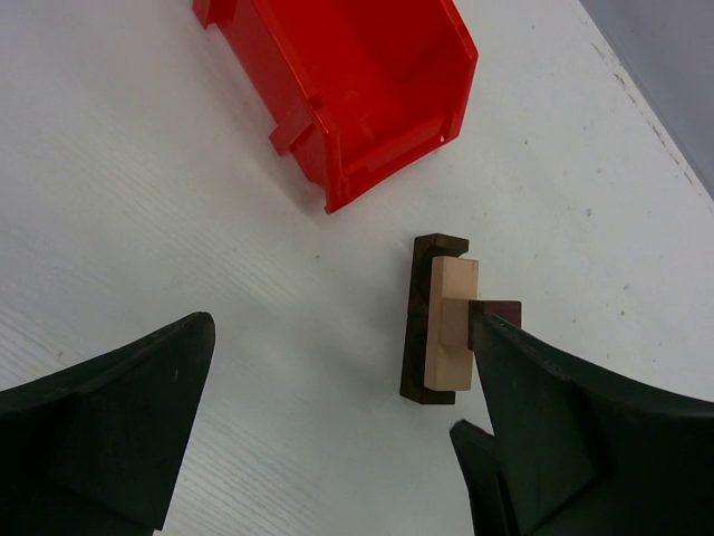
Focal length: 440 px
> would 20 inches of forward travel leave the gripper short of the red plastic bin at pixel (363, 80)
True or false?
false
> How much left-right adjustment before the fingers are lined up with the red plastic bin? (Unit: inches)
right 0.4
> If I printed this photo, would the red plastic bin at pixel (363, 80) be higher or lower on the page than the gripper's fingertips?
higher
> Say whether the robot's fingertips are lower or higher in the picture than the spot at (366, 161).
lower
